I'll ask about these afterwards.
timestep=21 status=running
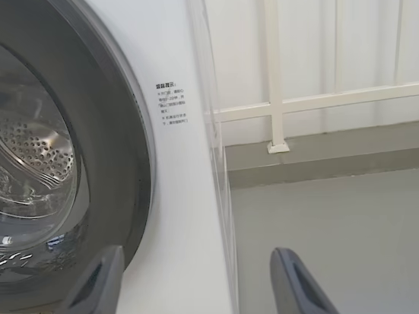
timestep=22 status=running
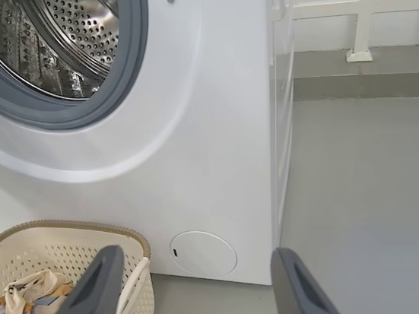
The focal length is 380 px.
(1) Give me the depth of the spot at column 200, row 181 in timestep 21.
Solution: ~45.0 cm.
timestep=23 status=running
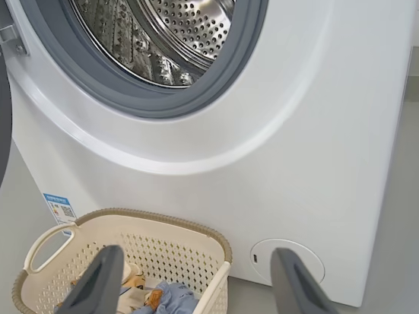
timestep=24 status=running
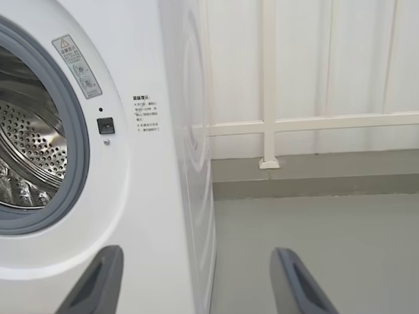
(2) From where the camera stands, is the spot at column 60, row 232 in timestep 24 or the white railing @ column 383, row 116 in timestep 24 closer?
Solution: The spot at column 60, row 232 in timestep 24.
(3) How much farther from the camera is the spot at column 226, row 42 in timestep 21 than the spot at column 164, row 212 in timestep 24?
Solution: 67.8 cm.
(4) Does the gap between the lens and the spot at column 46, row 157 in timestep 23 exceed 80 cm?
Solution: No.
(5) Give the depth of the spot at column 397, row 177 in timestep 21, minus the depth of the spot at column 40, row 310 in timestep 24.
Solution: 55.8 cm.
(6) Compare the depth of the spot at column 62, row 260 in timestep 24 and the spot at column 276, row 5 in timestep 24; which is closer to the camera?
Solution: The spot at column 62, row 260 in timestep 24.
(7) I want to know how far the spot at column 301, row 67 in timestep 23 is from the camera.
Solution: ~38.4 cm.
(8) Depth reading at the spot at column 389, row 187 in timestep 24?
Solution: ~124.0 cm.
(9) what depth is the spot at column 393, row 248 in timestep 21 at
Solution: ~85.4 cm.
